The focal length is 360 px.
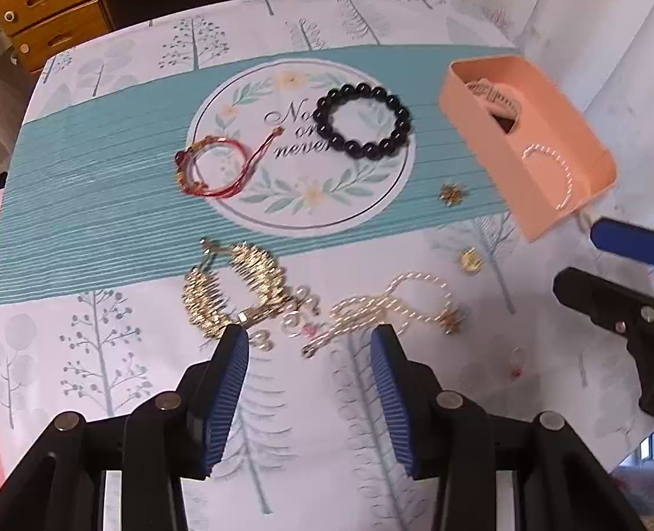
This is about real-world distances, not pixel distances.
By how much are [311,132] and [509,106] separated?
0.706 feet

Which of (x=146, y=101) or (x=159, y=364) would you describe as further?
(x=146, y=101)

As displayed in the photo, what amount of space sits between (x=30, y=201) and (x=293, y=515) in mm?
369

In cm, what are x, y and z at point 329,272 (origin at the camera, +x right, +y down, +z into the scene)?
(0.2, 0.5, 25.9)

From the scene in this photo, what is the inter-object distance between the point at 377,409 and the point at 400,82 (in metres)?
0.308

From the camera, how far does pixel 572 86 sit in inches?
18.51

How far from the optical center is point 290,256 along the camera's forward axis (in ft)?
0.857

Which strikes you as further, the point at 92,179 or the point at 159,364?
the point at 92,179

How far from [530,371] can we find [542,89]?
29.5cm

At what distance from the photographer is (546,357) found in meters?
0.243

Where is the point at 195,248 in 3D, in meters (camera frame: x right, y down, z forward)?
(-0.101, -0.012, 0.259)

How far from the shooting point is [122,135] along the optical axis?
292 mm

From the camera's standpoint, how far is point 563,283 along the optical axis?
0.134 metres

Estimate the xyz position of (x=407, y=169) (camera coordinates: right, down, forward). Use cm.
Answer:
(6.9, -8.2, 29.2)

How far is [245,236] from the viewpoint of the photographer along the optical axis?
0.264 meters

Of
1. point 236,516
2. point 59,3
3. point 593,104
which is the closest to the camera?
point 236,516

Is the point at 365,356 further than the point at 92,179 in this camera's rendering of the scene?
No

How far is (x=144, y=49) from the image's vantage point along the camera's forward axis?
33.7 cm

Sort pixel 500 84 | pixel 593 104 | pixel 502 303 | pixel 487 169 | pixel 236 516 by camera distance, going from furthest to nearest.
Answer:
1. pixel 593 104
2. pixel 500 84
3. pixel 487 169
4. pixel 502 303
5. pixel 236 516

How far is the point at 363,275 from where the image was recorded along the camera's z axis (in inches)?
10.21

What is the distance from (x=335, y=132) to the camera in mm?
287

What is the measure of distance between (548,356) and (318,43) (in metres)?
0.393

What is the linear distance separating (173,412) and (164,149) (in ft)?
0.919
